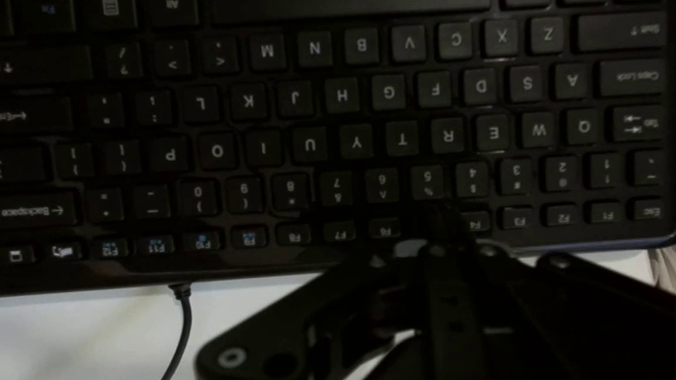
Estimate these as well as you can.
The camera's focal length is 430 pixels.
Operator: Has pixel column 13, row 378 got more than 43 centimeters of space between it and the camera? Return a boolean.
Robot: false
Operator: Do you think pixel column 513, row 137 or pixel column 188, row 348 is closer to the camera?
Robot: pixel column 513, row 137
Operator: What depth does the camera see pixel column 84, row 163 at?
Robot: 18.1 centimeters
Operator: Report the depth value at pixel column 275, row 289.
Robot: 21.4 centimeters
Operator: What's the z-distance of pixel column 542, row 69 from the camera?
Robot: 17.6 centimeters
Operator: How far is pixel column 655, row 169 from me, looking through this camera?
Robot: 17.8 centimeters
